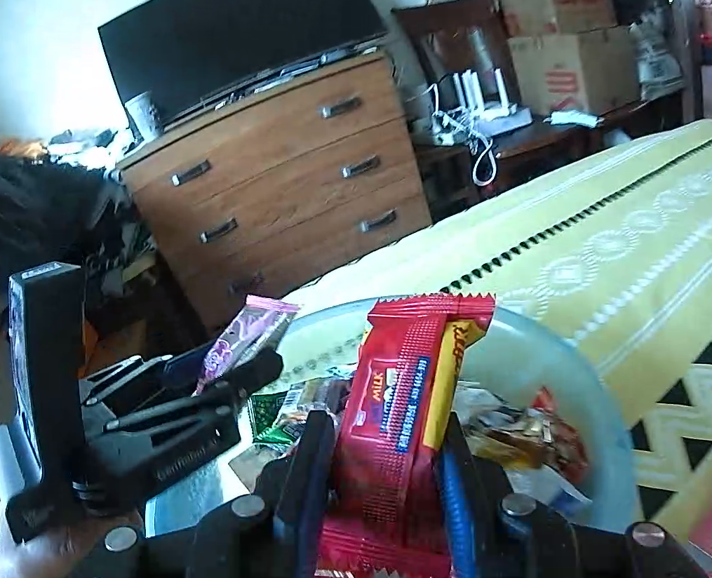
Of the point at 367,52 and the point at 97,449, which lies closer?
the point at 97,449

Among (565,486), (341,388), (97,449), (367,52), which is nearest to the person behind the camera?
(97,449)

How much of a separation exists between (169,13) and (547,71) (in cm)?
132.2

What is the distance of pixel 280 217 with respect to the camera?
3.898 feet

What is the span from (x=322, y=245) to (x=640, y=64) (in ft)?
5.041

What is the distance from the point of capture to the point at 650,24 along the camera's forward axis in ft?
4.413

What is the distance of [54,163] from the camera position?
989 mm

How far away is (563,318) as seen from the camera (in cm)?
46.5

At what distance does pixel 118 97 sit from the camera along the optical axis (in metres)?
1.066

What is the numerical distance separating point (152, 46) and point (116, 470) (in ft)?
4.445

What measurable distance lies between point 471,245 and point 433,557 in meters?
0.576

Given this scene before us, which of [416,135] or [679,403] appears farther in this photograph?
[416,135]

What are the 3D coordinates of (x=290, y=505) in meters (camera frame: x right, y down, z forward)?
(-0.013, 0.042, 0.076)

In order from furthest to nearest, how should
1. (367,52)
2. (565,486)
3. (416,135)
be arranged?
(416,135), (367,52), (565,486)

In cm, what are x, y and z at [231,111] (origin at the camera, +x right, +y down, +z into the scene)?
(-32.5, -46.1, 101.3)

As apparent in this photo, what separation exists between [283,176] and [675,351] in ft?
3.326

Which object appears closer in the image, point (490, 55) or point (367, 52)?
point (367, 52)

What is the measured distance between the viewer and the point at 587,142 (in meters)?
1.345

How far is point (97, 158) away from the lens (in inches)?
42.12

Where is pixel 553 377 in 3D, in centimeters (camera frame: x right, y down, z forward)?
(15.1, 6.7, 29.9)

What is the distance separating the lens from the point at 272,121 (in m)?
1.061

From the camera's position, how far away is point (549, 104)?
1389mm

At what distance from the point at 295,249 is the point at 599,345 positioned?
955 mm
